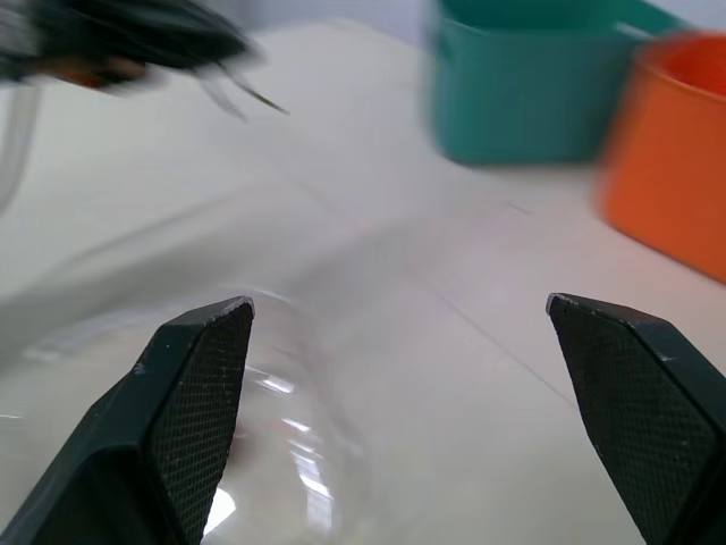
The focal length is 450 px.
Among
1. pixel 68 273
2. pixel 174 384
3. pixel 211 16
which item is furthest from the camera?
pixel 68 273

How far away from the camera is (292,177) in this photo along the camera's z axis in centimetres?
45.9

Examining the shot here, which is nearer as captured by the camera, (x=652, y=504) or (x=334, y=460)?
(x=652, y=504)

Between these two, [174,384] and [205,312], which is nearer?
[174,384]

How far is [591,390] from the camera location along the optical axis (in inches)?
3.25

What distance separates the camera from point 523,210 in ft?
1.448

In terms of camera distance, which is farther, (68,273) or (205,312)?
(68,273)

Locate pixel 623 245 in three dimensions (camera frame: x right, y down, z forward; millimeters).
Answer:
(241, -27, 411)

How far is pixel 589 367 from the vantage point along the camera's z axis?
83 mm

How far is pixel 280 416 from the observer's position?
27.8cm

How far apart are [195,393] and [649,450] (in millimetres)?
70

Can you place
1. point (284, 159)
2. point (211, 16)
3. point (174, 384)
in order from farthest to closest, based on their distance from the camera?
point (284, 159) > point (211, 16) > point (174, 384)

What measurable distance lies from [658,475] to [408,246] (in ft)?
1.106

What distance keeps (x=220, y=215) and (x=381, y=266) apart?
0.161 m

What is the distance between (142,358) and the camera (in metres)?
0.066

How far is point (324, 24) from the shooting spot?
778 mm

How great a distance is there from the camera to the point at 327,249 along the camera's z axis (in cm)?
39.0

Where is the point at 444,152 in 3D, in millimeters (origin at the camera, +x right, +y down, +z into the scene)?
(89, -137, 497)

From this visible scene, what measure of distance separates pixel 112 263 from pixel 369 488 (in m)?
0.273

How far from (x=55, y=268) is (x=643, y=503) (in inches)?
16.42

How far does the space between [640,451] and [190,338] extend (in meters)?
0.073

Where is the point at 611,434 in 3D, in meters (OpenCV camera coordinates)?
(0.043, 0.027, 0.076)

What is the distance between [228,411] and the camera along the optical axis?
8.3 cm
